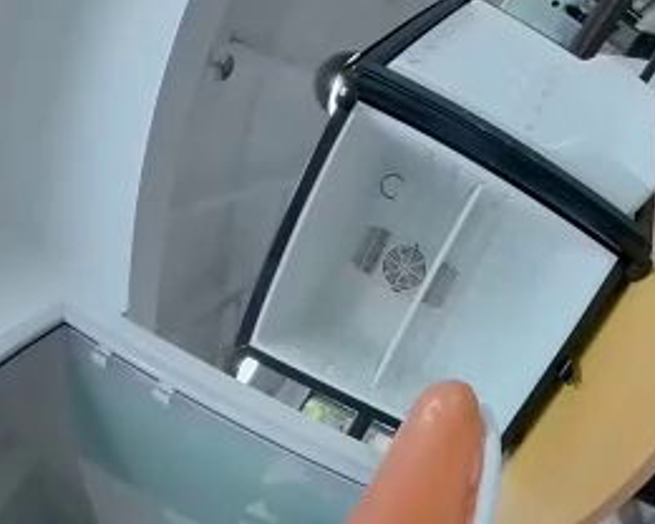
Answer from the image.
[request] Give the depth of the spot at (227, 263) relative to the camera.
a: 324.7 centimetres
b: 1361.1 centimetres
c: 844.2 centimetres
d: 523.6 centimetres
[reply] a
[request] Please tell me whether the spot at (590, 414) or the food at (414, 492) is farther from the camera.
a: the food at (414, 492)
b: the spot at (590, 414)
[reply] b
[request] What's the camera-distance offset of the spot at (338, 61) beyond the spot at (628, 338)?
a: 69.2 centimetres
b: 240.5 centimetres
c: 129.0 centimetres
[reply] b
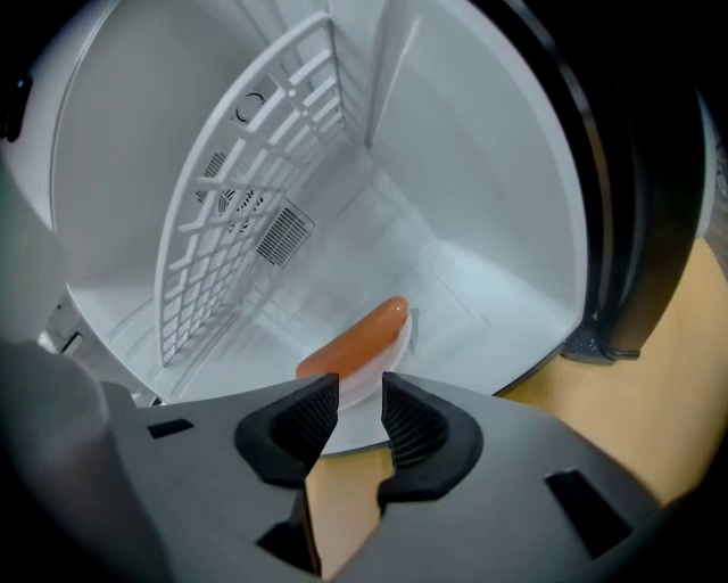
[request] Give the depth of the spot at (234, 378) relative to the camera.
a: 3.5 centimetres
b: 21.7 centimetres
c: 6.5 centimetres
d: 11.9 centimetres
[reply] b
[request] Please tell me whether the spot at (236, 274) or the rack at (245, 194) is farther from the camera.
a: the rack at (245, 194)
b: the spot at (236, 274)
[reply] b
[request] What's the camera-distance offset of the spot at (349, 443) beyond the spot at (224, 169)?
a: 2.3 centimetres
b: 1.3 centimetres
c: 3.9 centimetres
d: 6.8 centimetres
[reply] d
